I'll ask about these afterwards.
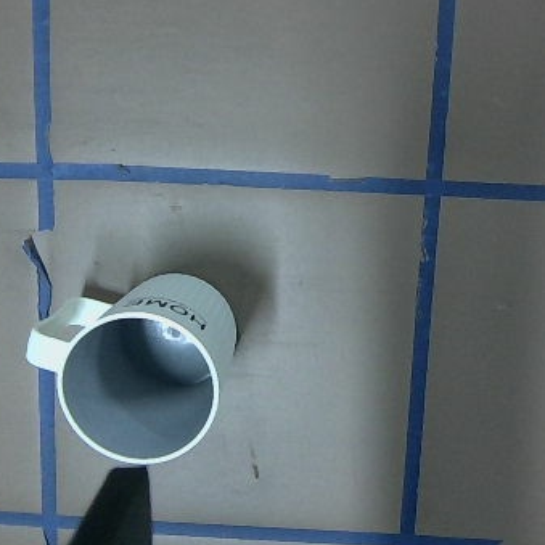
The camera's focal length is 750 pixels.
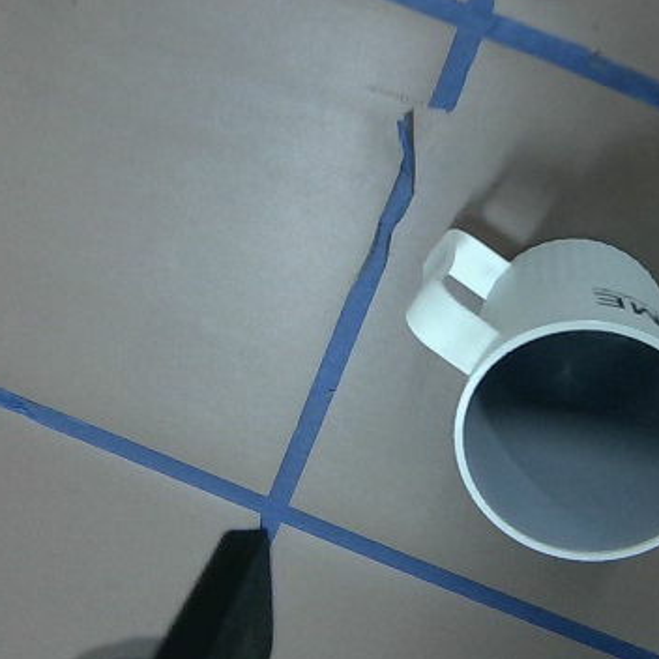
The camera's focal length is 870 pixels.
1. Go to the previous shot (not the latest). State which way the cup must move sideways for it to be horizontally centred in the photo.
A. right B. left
A
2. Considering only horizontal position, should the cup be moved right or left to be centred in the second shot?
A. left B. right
A
